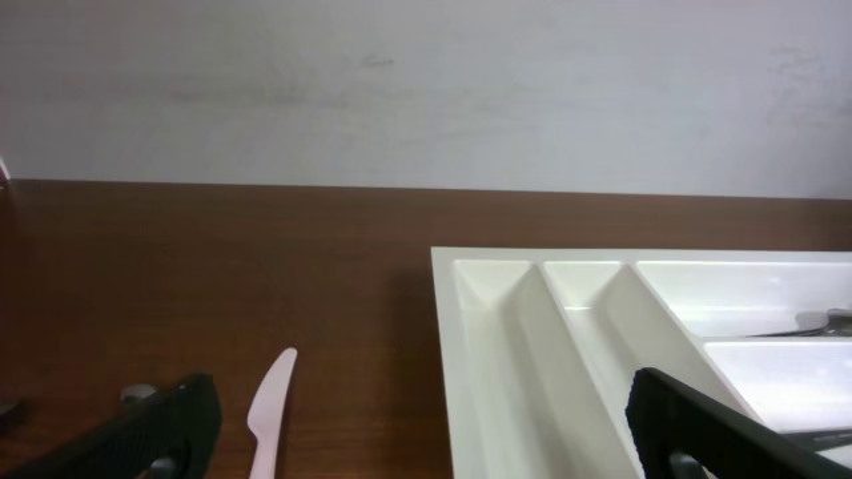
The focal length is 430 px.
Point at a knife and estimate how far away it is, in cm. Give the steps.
Pixel: (270, 397)
Edges: (250, 409), (282, 415)
Span in pixels = √((282 - 250)² + (415 - 409)²) = 33 px
Physical span ≈ 2.2 cm
Distance from the camera = focal length · physical span / span in pixels = 430 · 2.2 / 33 = 28.7 cm
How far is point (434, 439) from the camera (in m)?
0.272
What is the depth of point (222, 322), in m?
0.355
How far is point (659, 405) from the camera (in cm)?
8.4
